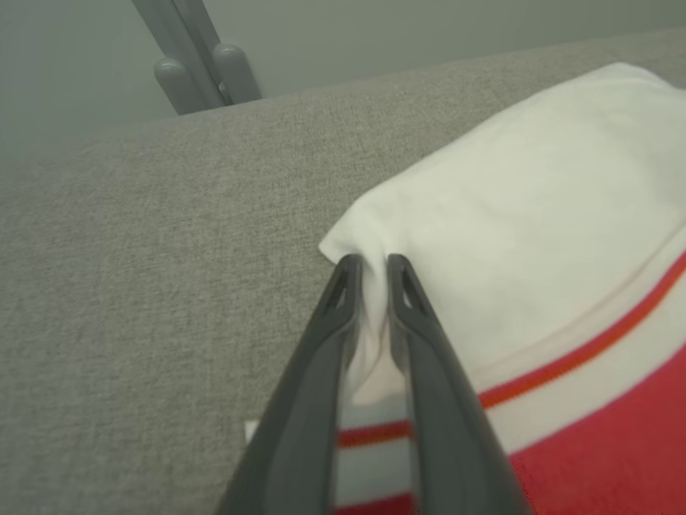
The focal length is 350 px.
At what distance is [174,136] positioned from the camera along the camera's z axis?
0.148m

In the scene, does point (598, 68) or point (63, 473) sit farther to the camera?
point (598, 68)

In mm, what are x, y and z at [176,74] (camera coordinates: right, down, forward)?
(-183, -202, 383)

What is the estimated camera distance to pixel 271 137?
0.443 ft

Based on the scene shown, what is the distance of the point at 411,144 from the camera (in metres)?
0.118

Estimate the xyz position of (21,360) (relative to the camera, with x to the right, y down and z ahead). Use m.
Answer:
(-0.093, 0.030, 0.103)

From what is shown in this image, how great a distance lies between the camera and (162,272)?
10.9 centimetres

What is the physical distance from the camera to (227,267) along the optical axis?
0.344 feet

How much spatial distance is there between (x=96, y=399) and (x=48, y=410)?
0.014 m

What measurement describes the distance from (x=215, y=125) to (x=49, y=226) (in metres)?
0.072

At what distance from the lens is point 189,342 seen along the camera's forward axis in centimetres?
9.5

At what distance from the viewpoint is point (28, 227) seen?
13.3 centimetres

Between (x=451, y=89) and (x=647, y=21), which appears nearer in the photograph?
(x=451, y=89)

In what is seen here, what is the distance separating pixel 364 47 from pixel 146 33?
235 millimetres

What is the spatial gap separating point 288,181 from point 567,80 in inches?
4.57

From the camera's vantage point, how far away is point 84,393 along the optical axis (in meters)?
0.094

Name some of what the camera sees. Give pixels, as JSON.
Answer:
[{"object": "white sleeve", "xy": [547, 214]}]

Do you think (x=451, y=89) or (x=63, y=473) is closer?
(x=63, y=473)
